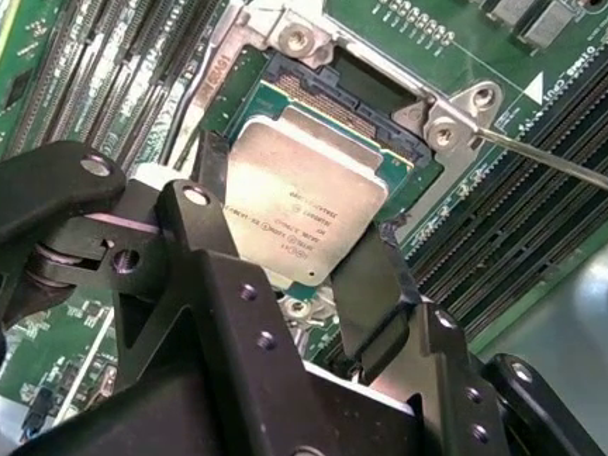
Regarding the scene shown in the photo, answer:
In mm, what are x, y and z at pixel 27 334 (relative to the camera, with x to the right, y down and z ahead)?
(-101, 39, 193)

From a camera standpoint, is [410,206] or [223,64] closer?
[223,64]

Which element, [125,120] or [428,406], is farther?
[125,120]

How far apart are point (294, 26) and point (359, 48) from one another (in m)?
0.017

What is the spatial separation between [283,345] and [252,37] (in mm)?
91

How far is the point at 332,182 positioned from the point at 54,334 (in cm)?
11.9

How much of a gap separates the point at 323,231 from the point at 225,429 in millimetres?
90

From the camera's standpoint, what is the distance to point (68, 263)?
0.097 metres

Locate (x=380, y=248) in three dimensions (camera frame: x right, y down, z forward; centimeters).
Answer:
(1.9, 0.5, 14.5)

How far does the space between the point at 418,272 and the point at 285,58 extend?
8.0 centimetres

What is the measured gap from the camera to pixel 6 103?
0.419 ft

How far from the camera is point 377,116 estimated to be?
0.152m

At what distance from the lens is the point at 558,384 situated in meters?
0.170

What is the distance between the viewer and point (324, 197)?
147 millimetres

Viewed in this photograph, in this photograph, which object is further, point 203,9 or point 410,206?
point 410,206

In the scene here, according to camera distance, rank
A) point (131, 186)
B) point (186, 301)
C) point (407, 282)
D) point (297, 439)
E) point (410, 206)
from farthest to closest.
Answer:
point (410, 206) > point (407, 282) > point (131, 186) > point (186, 301) > point (297, 439)

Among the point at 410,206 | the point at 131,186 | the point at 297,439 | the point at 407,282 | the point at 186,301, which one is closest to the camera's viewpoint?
the point at 297,439

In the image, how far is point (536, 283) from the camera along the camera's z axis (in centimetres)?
18.4

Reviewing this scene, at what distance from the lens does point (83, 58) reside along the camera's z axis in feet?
0.460

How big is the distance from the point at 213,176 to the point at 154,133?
1.43 inches

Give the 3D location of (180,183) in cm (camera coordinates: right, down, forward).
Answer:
(-2.4, -0.9, 10.9)

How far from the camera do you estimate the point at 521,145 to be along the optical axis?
0.136 metres

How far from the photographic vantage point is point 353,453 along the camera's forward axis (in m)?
0.076
